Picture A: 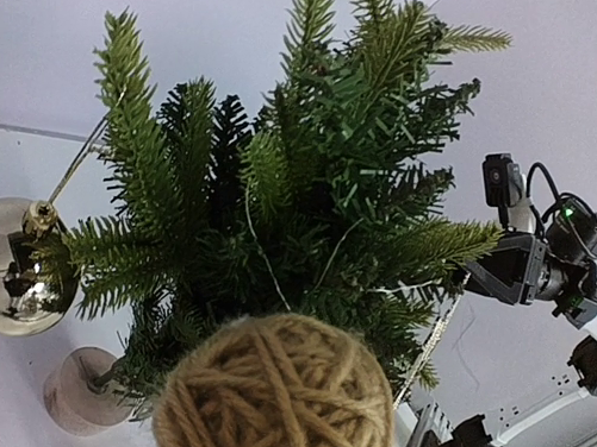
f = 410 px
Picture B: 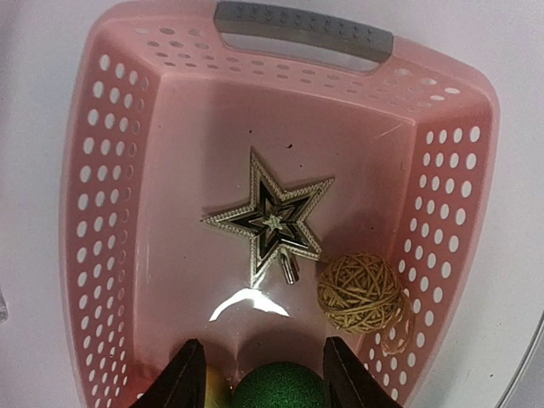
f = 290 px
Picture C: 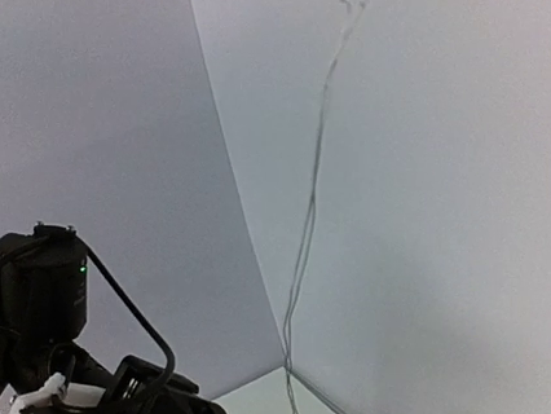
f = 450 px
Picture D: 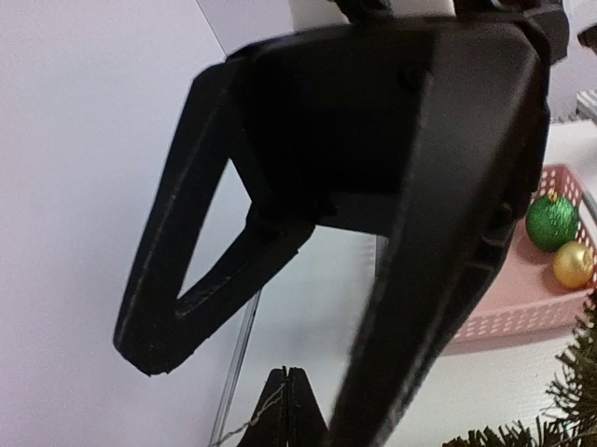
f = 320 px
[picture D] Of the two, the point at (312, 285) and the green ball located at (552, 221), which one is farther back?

point at (312, 285)

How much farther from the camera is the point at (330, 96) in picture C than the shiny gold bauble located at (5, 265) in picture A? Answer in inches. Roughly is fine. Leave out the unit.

12

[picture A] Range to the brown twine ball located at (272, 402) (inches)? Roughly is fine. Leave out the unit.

2

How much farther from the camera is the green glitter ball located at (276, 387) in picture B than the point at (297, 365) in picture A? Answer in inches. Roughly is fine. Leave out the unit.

4

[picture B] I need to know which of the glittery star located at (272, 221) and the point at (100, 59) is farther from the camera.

glittery star located at (272, 221)

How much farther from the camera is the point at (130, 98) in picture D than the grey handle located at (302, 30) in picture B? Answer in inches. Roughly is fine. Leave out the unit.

10

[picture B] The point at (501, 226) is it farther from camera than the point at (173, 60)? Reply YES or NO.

YES

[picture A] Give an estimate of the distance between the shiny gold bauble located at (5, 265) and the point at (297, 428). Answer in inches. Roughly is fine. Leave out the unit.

5

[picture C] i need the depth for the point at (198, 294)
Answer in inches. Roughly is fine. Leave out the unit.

29

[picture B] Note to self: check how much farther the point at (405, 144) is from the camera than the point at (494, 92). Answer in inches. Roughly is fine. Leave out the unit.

3

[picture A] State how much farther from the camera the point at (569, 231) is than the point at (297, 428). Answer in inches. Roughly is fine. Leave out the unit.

12

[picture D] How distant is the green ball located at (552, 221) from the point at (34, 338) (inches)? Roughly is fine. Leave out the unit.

22

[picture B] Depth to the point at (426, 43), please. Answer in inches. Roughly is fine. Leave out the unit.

7

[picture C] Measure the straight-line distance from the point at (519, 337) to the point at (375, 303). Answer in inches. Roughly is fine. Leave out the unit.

8

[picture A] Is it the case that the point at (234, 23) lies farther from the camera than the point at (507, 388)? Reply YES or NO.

NO

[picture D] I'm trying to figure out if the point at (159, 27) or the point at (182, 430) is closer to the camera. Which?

point at (182, 430)

